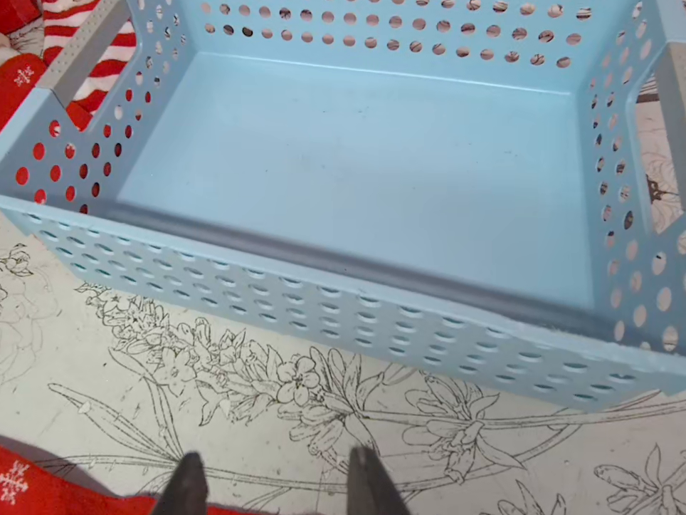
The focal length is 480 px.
**Question:** Should the gripper move to the right or to the left in order to line up with the blue basket at <351, 167>?
**Answer:** right

**Question:** Would 27 centimetres of travel straight ahead put the fingertips short of the blue basket at <351, 167>?
**Answer:** no

